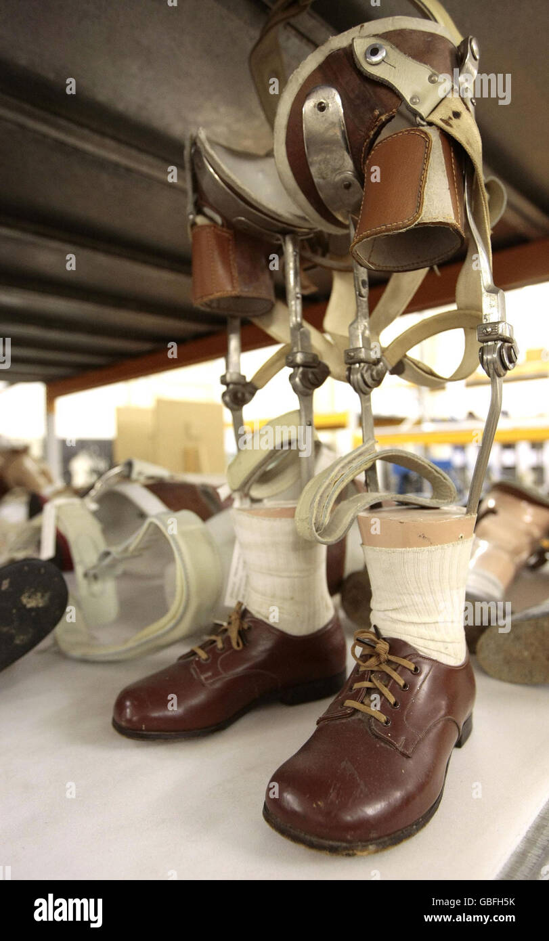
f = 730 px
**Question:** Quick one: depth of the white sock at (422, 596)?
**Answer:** I'd say 0.373 m.

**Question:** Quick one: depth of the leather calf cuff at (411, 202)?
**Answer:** I'd say 0.347 m.

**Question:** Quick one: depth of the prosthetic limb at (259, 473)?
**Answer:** I'd say 0.488 m.

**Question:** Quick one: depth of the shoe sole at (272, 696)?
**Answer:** I'd say 0.453 m.

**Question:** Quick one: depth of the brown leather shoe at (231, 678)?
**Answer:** I'd say 0.430 m.

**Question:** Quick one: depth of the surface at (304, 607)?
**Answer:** I'd say 0.459 m.

